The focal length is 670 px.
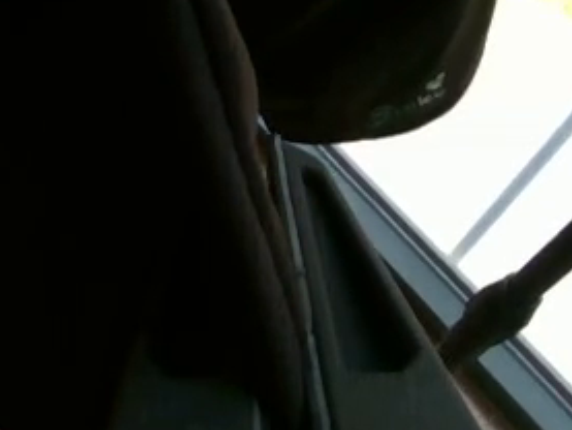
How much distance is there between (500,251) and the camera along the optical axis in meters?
1.343

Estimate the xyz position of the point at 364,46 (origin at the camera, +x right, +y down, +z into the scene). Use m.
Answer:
(0.061, -0.135, 0.541)

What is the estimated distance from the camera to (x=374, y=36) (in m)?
0.532

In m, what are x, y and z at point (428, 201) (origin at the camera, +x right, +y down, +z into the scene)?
(0.291, -0.029, 1.428)

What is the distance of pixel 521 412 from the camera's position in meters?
1.228

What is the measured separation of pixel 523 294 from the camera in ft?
1.313

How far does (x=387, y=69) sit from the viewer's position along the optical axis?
56.3 centimetres

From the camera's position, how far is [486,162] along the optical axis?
4.177ft

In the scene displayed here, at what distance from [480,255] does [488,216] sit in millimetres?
115

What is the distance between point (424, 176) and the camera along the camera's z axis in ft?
4.595

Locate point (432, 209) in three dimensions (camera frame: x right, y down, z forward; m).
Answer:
(0.299, -0.011, 1.427)

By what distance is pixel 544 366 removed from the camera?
4.222 ft

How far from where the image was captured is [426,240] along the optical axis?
1.364 metres
